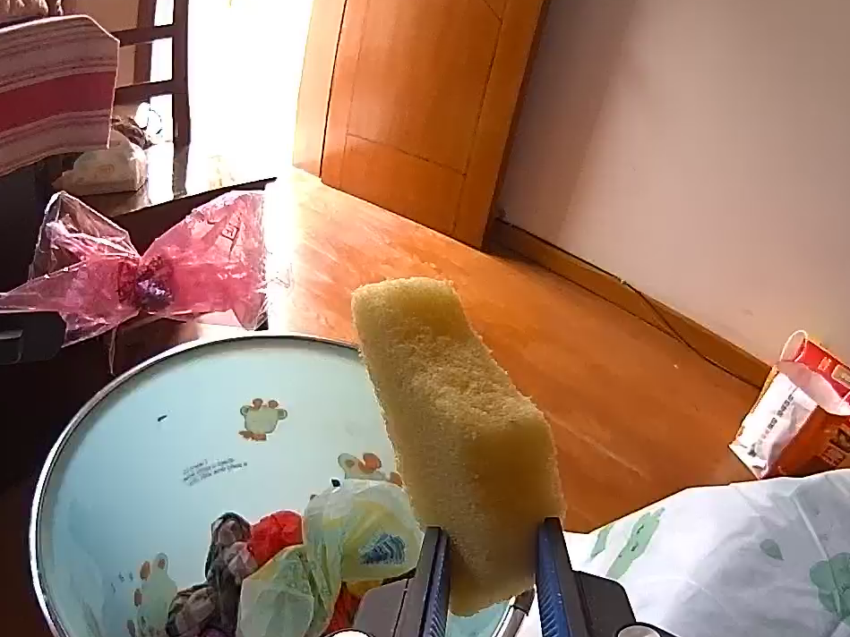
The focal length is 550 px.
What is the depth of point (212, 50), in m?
2.491
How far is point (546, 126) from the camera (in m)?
1.621
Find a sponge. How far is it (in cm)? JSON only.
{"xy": [472, 442], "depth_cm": 11.5}
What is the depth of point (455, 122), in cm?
164.9
